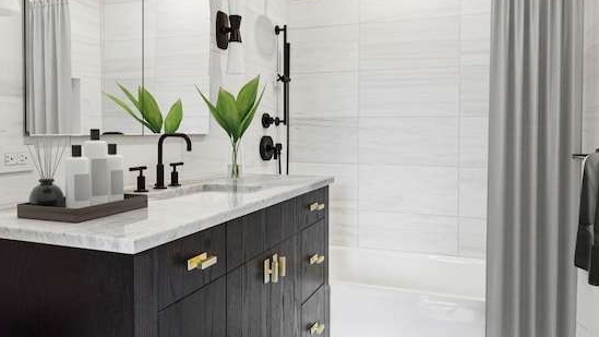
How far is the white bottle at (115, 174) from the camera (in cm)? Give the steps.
Opposite edges: (115, 143), (118, 197)
True size ~ 15.9 cm
Apparent size = sqrt((118 - 115)**2 + (197 - 143)**2) = 54 px
Focal length ~ 540 px
Distance = focal length * true size / apparent size = 540 * 15.9 / 54 = 159.0 cm
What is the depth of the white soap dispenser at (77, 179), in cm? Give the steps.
Opposite edges: (78, 144), (77, 207)
True size ~ 16.6 cm
Apparent size = sqrt((78 - 77)**2 + (207 - 144)**2) = 63 px
Distance = focal length * true size / apparent size = 540 * 16.6 / 63 = 142.3 cm
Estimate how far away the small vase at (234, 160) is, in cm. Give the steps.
Opposite edges: (237, 140), (234, 181)
True size ~ 20.7 cm
Apparent size = sqrt((237 - 234)**2 + (181 - 140)**2) = 41 px
Distance = focal length * true size / apparent size = 540 * 20.7 / 41 = 272.6 cm
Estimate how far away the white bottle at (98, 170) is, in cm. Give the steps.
Opposite edges: (93, 131), (100, 198)
True size ~ 19.2 cm
Apparent size = sqrt((100 - 93)**2 + (198 - 131)**2) = 67 px
Distance = focal length * true size / apparent size = 540 * 19.2 / 67 = 154.7 cm
